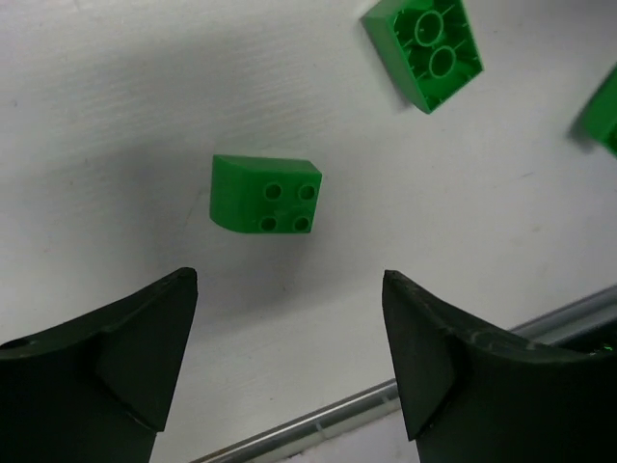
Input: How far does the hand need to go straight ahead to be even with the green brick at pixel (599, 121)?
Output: 11.1 centimetres
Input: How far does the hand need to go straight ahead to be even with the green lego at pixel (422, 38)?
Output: 8.2 centimetres
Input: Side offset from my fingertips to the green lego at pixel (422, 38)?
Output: 5.6 centimetres to the right
